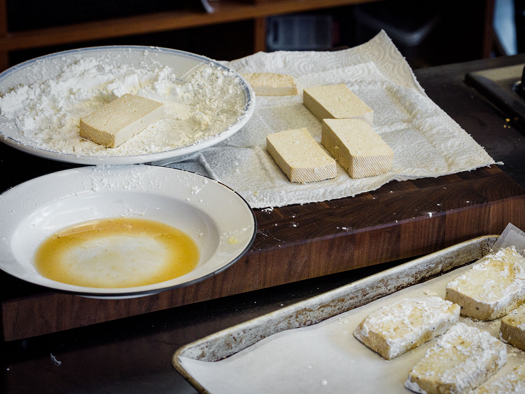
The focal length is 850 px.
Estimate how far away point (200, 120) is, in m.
0.90
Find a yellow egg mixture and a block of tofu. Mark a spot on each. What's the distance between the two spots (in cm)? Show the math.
Yellow egg mixture: pixel (116, 254), depth ~ 70.3 cm
Block of tofu: pixel (406, 324), depth ~ 67.3 cm
Gap across the image ~ 24.0 cm
Depth gap = 70.3 - 67.3 = 3.0 cm
Total distance = sqrt(gap across the image**2 + depth gap**2) = sqrt(24.0**2 + 3.0**2) = 24.2 cm
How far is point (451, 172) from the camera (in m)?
0.87
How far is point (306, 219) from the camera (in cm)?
78.6
